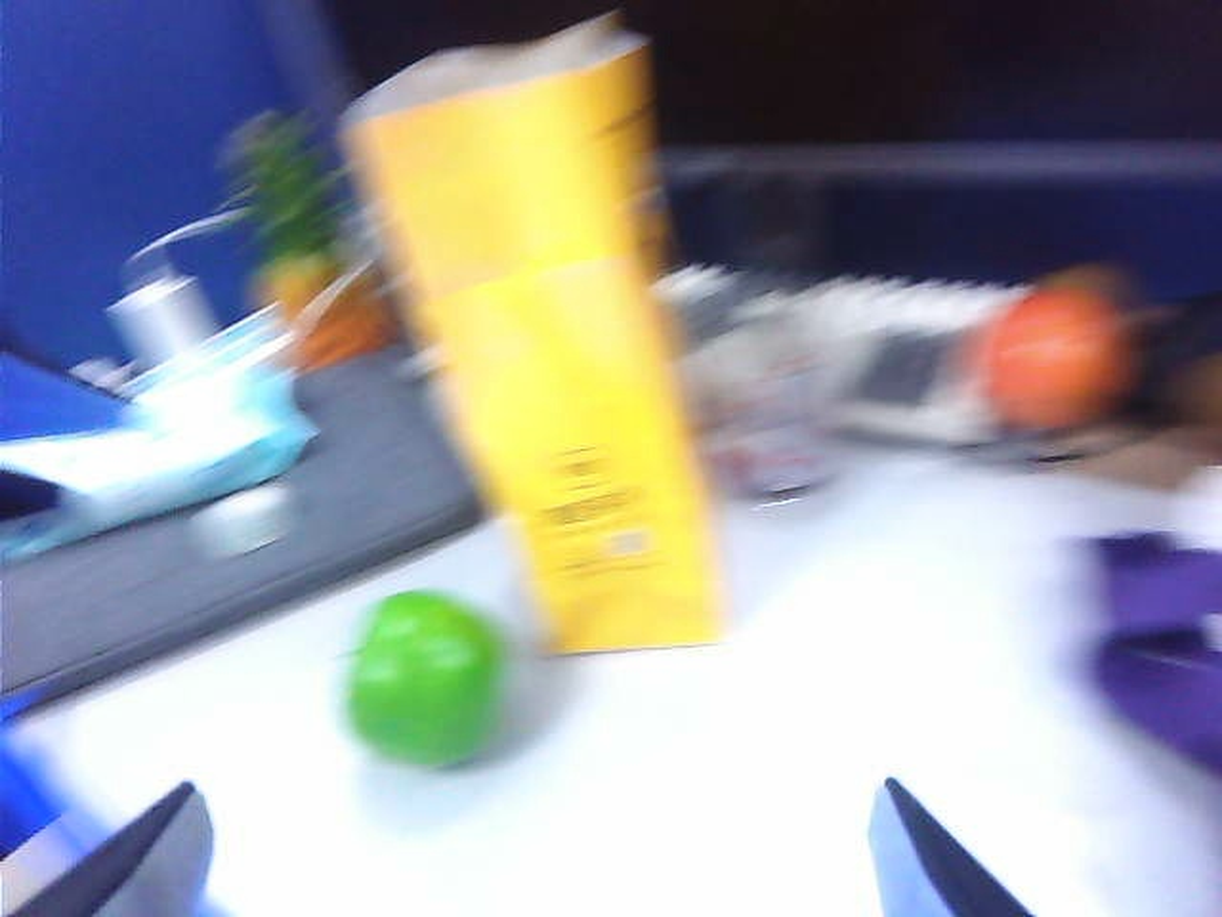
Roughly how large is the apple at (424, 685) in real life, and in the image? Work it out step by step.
Real span ≈ 7.7 cm
Edges: (420, 764), (431, 591)
Span in the image = √((431 − 420)² + (764 − 591)²) = 173 px
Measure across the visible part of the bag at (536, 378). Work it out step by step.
Real span ≈ 30.6 cm
Edges: (490, 48), (575, 651)
Span in the image = √((575 − 490)² + (651 − 48)²) = 609 px
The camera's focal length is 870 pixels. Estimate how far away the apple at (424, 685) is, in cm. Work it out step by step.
Depth = focal length × real span ÷ span in the image = 870 × 7.7 ÷ 173 = 38.7 cm
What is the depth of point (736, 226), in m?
0.70
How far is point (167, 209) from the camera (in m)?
0.82
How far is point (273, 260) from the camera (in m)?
0.75
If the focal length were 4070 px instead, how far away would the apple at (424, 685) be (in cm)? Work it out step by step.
Depth = focal length × real span ÷ span in the image = 4070 × 7.7 ÷ 173 = 181.2 cm
